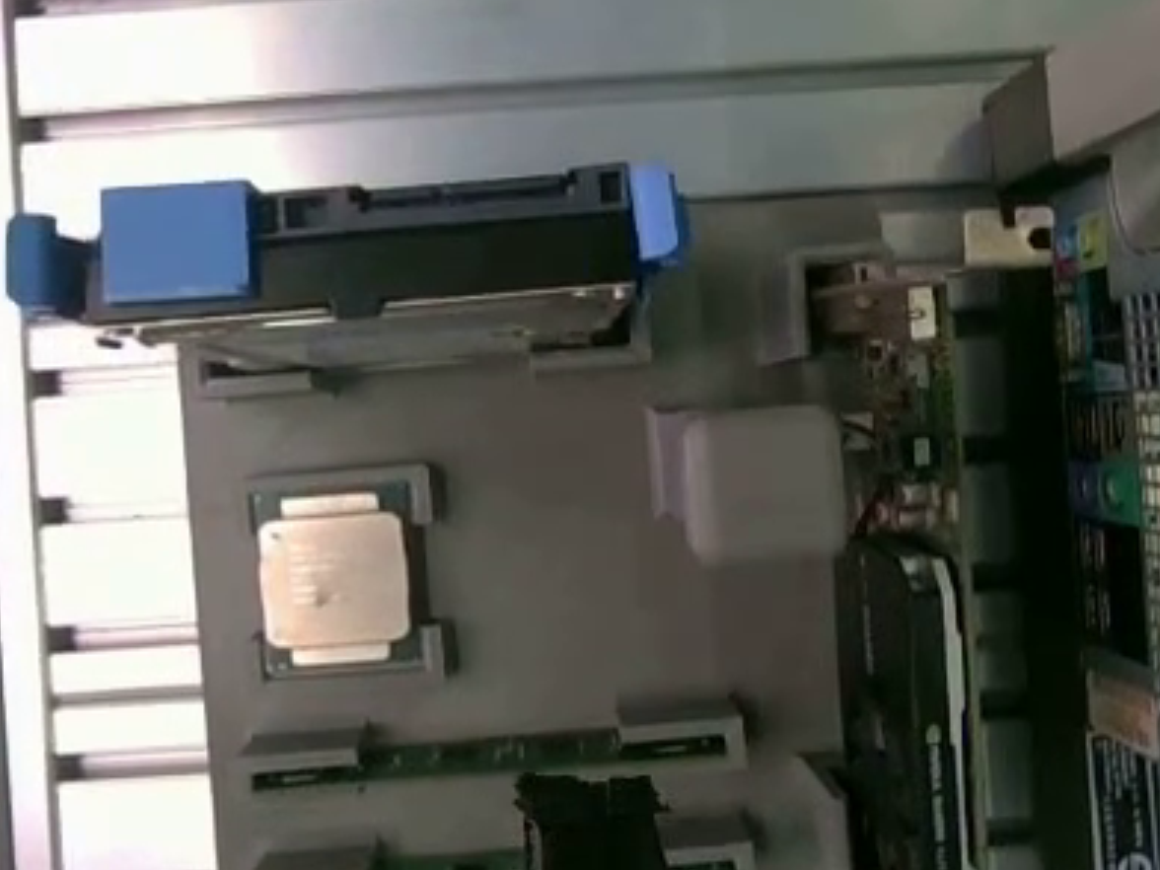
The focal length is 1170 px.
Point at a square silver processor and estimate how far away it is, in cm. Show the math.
Location: (335, 566)
Edges: (328, 498), (340, 663)
Apparent size = sqrt((340 - 328)^2 + (663 - 498)^2) = 165 px
True size: about 4.8 cm
Depth = focal length * true size / apparent size = 1170 * 4.8 / 165 = 34.0 cm
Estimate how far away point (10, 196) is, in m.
0.364
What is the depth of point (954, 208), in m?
0.365
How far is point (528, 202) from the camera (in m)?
0.208
